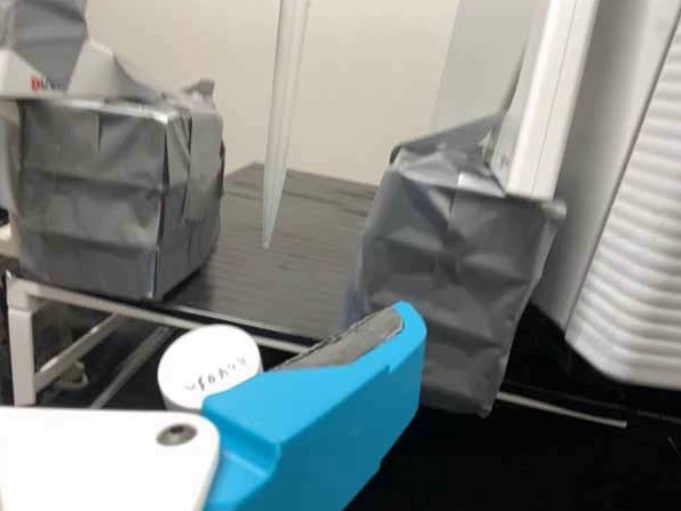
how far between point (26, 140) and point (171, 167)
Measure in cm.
8.3 centimetres

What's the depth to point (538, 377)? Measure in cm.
30.5 centimetres

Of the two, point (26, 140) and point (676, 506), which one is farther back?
point (676, 506)

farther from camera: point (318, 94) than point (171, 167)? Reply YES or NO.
YES

